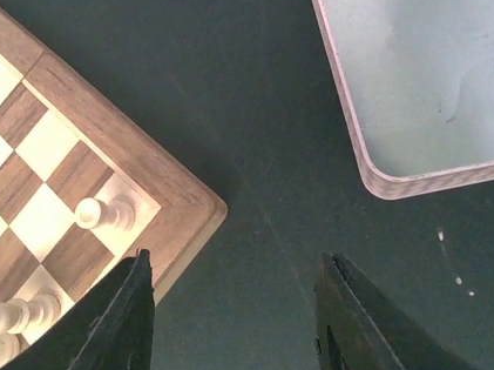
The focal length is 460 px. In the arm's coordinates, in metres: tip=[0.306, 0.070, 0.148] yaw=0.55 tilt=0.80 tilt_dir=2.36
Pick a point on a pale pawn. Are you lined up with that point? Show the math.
Pale pawn: at (18, 315)
Going straight down, the gripper lands at: (301, 276)
Error right in the image ≈ -0.121 m
Error up in the image ≈ -0.017 m
Image right, in the arm's axes = (cos(yaw), sin(yaw)) = (cos(0.55), sin(0.55)) = (0.853, 0.523)
Image up, in the arm's axes = (-sin(yaw), cos(yaw)) = (-0.523, 0.853)
Move = error right × image right + error up × image up = -0.121 × (0.853, 0.523) + (-0.017) × (-0.523, 0.853) = (-0.094, -0.078) m
New position = tip + move = (0.306, 0.070) + (-0.094, -0.078) = (0.212, -0.008) m
Distance to move = √((-0.094)² + (-0.078)²) = 0.122 m
Lined up (within 0.02 m)? 0.122 ≥ 0.02, so no
